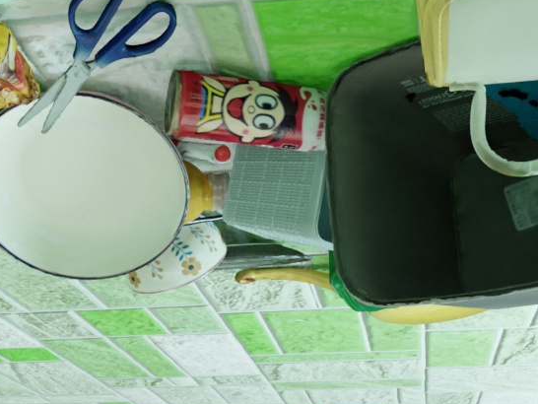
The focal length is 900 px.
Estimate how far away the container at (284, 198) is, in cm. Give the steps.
Edges: (224, 202), (328, 202)
Physical size ≈ 9.4 cm
Size in the image = 328 - 224 = 104 px
Distance from the camera = focal length × physical size / size in the image = 900 × 9.4 / 104 = 81.3 cm
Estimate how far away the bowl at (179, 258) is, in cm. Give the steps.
Edges: (133, 289), (220, 233)
Physical size ≈ 11.1 cm
Size in the image = √((220 - 133)² + (289 - 233)²) = 103 px
Distance from the camera = focal length × physical size / size in the image = 900 × 11.1 / 103 = 97.0 cm
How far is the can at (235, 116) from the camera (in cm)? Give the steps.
Edges: (166, 103), (324, 118)
Physical size ≈ 12.9 cm
Size in the image = √((324 - 166)² + (118 - 103)²) = 159 px
Distance from the camera = focal length × physical size / size in the image = 900 × 12.9 / 159 = 73.0 cm
